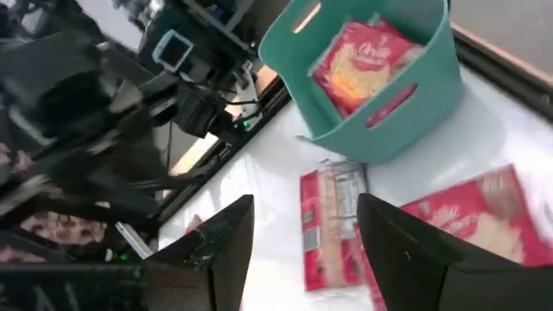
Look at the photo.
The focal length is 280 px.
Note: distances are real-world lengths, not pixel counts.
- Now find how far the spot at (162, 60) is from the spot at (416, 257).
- 2652 mm
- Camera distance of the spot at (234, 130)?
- 578 mm
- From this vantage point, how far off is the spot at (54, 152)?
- 205 mm
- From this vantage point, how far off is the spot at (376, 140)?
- 294 mm
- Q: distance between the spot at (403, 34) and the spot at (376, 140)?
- 185 mm
